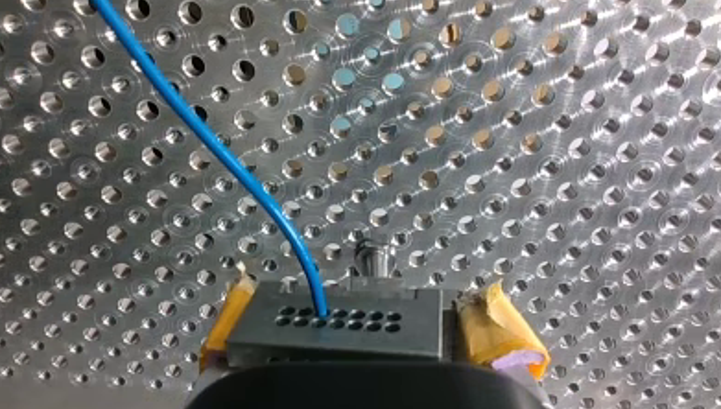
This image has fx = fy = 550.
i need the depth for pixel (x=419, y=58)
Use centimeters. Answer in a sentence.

The distance between the lens and pixel (x=419, y=58) is 22.5 cm.

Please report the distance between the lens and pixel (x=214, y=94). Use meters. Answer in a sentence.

The distance from the camera to pixel (x=214, y=94) is 0.230 m.

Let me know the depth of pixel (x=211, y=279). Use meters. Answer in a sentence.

Pixel (x=211, y=279) sits 0.273 m from the camera.

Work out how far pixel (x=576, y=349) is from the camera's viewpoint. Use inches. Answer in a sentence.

Pixel (x=576, y=349) sits 11.1 in from the camera.

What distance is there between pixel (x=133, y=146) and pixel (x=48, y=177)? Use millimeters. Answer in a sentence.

The straight-line distance between pixel (x=133, y=146) and pixel (x=48, y=177) is 43 mm.

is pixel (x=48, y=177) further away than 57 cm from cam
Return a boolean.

false

